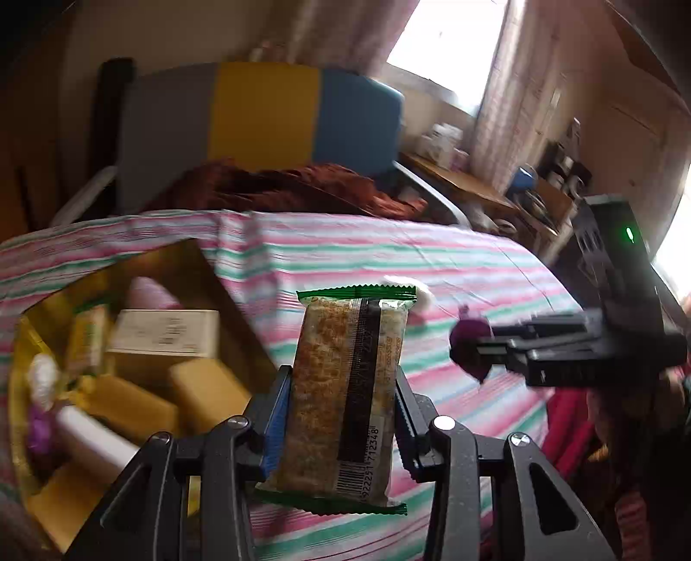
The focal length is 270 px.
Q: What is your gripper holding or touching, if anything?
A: The gripper is holding a clear-wrapped snack bar with green ends between its black fingers.
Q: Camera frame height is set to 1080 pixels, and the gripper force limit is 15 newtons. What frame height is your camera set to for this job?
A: 1080 pixels
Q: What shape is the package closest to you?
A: It is a long, flat rectangle.
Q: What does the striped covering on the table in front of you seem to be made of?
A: Fabric or a cloth-like material
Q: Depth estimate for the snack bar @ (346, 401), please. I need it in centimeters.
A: 9.7 centimeters
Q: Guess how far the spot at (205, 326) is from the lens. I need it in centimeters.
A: 20.3 centimeters
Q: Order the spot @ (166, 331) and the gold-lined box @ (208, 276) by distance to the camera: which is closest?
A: The spot @ (166, 331)
